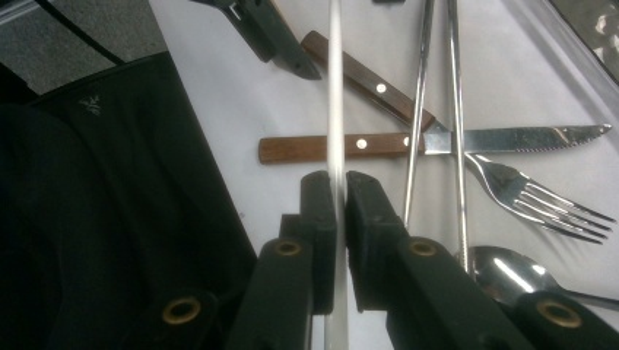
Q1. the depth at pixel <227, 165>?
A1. around 20 centimeters

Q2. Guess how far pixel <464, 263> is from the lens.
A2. around 18 centimeters

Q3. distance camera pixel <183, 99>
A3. around 31 centimeters

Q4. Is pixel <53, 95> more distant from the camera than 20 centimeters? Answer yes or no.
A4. yes

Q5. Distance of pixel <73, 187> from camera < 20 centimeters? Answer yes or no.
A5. no

